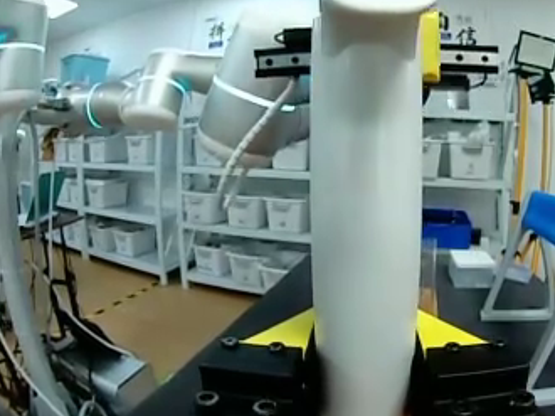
A string stretched from the point at <199, 66> to the point at <206, 290> would measure 224 cm.
The camera's distance to the point at <206, 290> comes out to 276 cm.
Comparing how far the point at <111, 403> and the point at <463, 287> are from the camera, the nearer is the point at <463, 287>.
The distance separating the point at <493, 211> and the point at <111, 403> is roughly 264 cm.
From the viewpoint of this photo, the point at <199, 66> is 79 cm away.
The range from the camera to the point at <182, 142> is 267 cm.
By my estimate, the point at <446, 41> is 227 cm from the camera.
